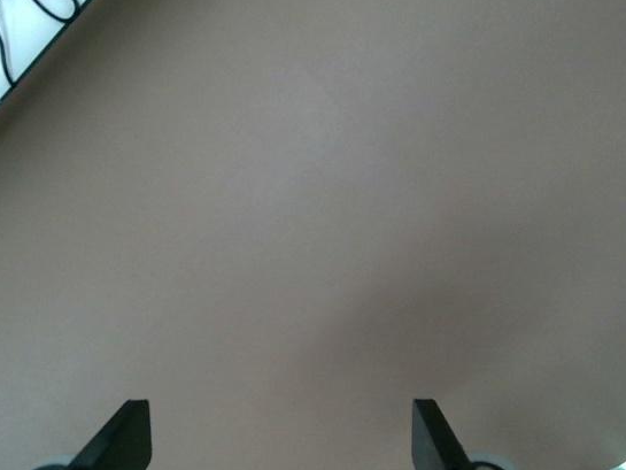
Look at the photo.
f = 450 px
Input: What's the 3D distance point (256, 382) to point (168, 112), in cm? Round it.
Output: Estimated: 38 cm.
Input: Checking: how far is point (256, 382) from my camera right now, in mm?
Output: Depth: 618 mm.
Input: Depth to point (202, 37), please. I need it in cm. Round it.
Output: It's about 56 cm away.
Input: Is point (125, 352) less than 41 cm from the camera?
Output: No.
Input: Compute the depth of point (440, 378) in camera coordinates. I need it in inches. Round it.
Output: The camera is 23 in from point (440, 378).
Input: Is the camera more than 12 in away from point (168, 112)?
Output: Yes.
